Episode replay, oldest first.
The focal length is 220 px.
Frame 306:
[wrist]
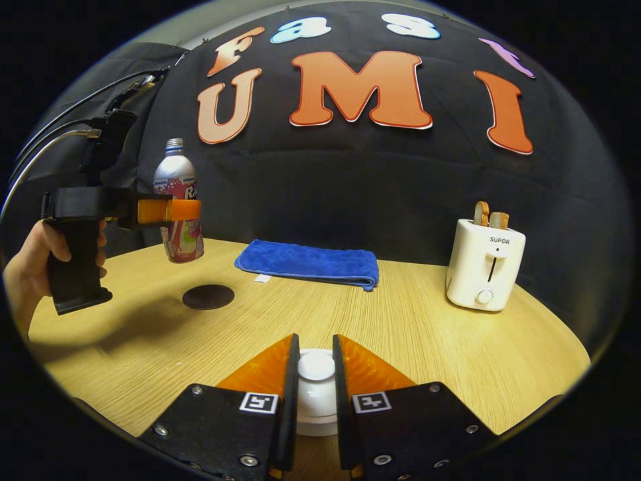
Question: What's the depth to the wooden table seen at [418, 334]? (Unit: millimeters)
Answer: 257 mm

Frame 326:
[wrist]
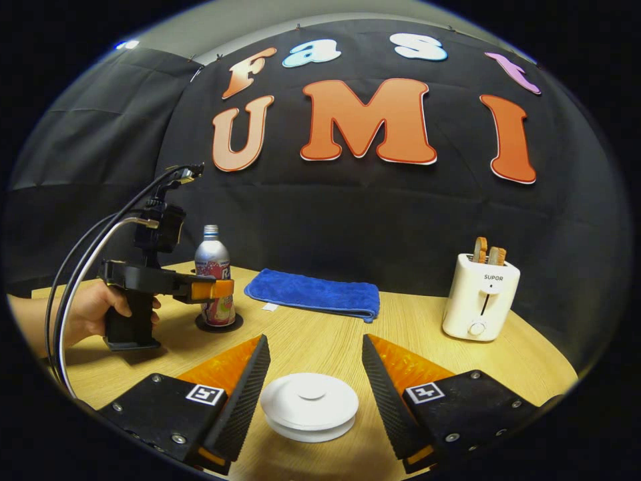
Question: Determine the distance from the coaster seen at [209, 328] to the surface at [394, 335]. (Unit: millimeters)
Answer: 354 mm

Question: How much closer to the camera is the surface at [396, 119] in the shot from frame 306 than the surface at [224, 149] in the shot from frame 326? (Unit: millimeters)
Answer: 239 mm

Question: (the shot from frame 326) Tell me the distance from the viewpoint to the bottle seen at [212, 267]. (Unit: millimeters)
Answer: 305 mm

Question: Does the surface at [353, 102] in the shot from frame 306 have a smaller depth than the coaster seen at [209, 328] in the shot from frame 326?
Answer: no

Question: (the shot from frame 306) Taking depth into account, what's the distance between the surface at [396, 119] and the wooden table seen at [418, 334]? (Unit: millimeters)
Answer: 523 mm

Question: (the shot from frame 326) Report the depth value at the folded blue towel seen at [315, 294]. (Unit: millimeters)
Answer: 508 mm

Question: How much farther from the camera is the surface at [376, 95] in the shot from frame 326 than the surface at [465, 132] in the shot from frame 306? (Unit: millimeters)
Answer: 88 mm

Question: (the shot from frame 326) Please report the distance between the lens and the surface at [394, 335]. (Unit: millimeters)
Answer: 355 mm

